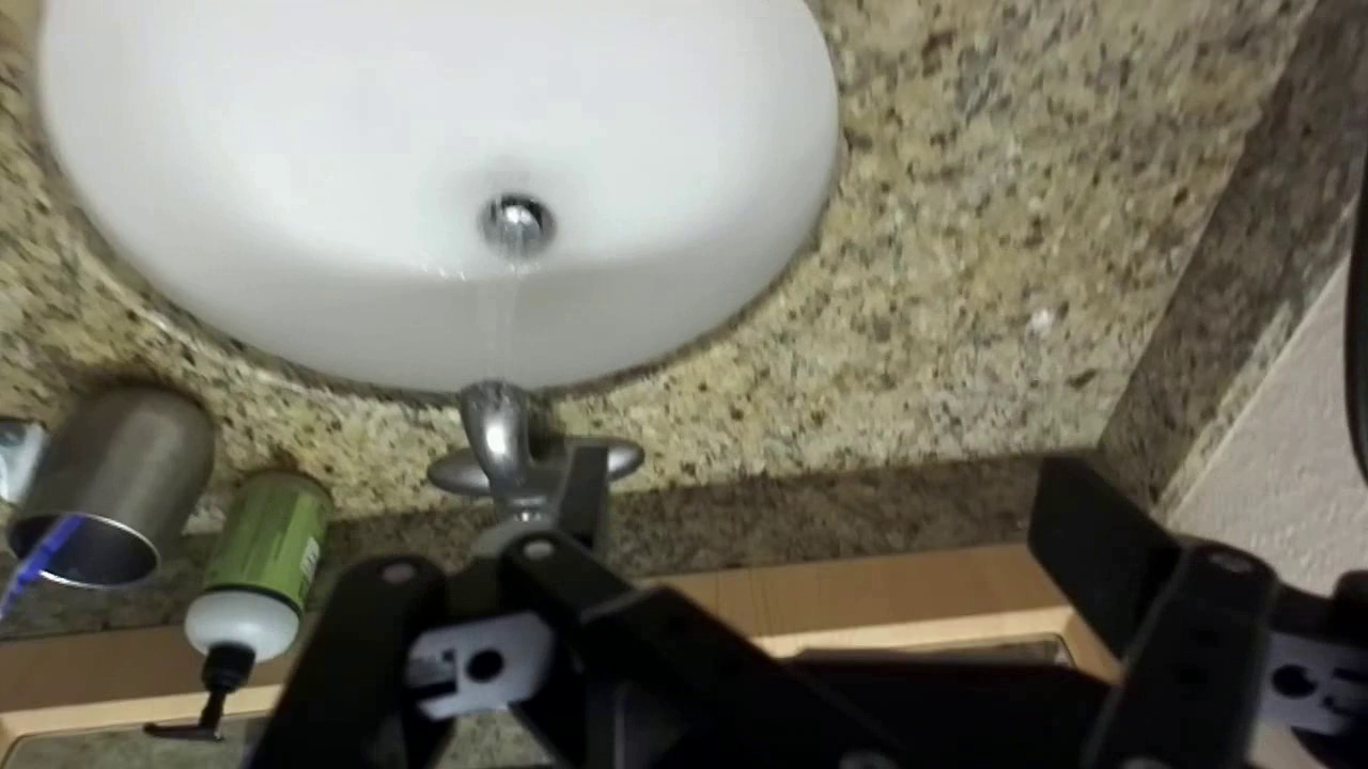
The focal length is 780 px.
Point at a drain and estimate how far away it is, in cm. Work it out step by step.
Position in the image: (517, 224)
Edges: (489, 204), (546, 245)
Size in pixels = √((546 - 489)² + (245 - 204)²) = 70 px
Real size ≈ 3.8 cm
Depth = focal length · real size / size in pixels = 780 · 3.8 / 70 = 42.3 cm
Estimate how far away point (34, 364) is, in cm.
47.9
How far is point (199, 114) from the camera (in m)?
0.386
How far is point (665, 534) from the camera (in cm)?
58.5
